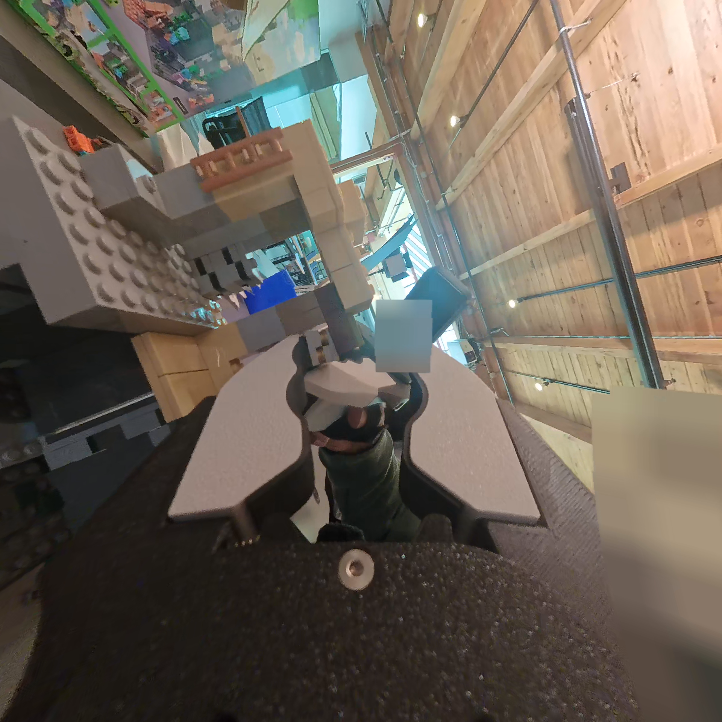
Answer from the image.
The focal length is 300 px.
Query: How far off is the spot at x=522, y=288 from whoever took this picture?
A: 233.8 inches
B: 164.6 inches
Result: B
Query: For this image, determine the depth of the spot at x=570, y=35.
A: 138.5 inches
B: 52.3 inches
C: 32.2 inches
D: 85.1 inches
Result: D
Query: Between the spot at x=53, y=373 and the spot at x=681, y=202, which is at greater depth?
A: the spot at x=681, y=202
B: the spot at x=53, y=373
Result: A
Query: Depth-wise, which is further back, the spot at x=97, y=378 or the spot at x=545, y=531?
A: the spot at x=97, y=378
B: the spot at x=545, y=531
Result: A
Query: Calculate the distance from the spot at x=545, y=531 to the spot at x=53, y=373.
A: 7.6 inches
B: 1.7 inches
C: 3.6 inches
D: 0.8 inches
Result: A
